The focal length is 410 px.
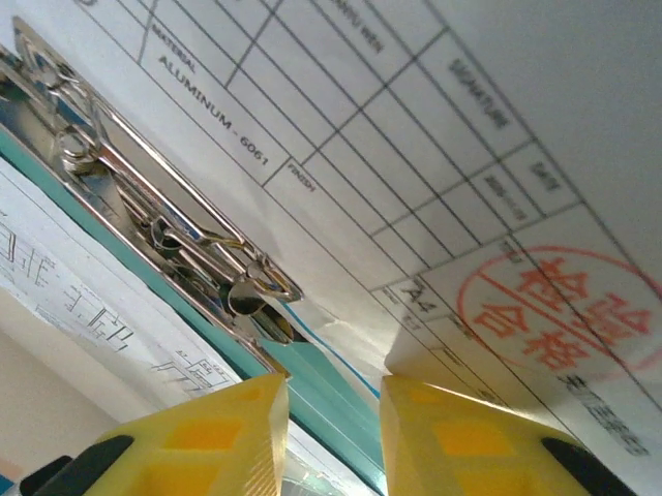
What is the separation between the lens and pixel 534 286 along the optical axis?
57mm

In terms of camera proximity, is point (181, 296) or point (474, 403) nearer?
point (474, 403)

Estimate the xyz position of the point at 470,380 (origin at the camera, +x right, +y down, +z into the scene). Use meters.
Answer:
(0.028, 0.026, 0.080)

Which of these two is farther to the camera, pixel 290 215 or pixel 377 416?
pixel 377 416

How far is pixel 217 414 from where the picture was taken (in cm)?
7.1

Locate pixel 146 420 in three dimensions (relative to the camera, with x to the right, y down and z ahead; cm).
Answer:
(-3.1, 2.9, 6.9)

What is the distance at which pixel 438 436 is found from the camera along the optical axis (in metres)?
0.067

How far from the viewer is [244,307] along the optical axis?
0.108 m

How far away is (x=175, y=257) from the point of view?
108mm

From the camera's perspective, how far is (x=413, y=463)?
0.200 feet

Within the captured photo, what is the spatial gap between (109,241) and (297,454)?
11.9 cm

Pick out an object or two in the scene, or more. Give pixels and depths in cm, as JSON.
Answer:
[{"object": "metal clip", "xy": [176, 233], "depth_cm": 9.9}, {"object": "stamped sheet", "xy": [497, 134], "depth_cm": 4.6}]

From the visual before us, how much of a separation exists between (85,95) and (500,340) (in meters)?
0.091

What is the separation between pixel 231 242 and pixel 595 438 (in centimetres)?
8.0

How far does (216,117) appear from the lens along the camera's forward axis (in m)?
0.065

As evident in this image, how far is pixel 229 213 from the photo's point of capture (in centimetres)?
8.3

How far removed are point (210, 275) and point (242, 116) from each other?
5.3 cm

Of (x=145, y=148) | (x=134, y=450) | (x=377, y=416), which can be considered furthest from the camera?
(x=377, y=416)
